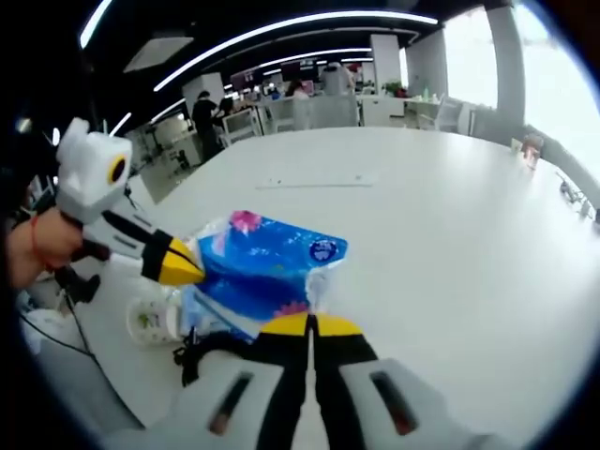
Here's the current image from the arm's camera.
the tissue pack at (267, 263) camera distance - 16.3 centimeters
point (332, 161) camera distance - 54.9 centimeters
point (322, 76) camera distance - 203.5 centimeters
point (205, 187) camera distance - 58.2 centimeters
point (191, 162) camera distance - 364.4 centimeters
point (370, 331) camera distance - 19.1 centimeters
